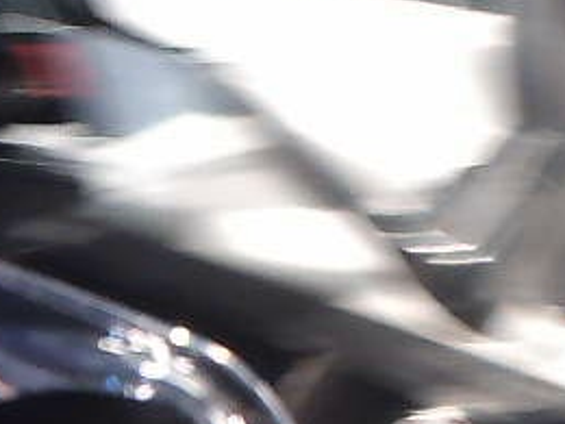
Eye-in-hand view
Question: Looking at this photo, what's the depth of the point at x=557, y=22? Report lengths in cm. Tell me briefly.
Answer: In this image, the depth of the point at x=557, y=22 is roughly 26.6 centimetres.

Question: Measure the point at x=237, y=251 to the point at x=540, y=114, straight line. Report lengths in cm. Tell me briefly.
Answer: From the point at x=237, y=251 to the point at x=540, y=114 it is 17.9 centimetres.

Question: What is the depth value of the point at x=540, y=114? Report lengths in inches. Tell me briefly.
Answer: The estimated depth of the point at x=540, y=114 from the camera is 11.1 inches.

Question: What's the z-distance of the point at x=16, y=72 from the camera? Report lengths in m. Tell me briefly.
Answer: The point at x=16, y=72 lies at roughly 0.338 metres from the camera.

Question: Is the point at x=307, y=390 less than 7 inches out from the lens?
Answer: No

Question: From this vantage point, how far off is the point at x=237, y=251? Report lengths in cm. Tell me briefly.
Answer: The point at x=237, y=251 has a depth from the camera of 42.9 centimetres.

